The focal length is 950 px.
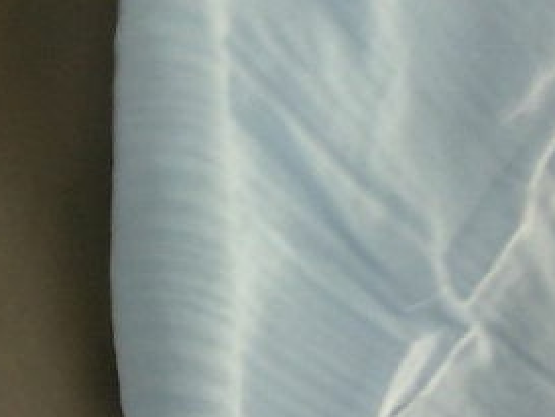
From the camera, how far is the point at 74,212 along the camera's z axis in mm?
230

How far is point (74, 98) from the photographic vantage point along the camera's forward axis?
0.718 ft

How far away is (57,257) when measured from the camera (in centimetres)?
23.2

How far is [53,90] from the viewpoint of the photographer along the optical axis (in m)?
0.21

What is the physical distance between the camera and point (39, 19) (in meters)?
0.21

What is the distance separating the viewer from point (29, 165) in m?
0.22

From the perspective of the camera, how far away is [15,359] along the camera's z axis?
0.23 meters

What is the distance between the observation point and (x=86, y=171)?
227 mm

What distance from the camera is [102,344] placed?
9.77 inches
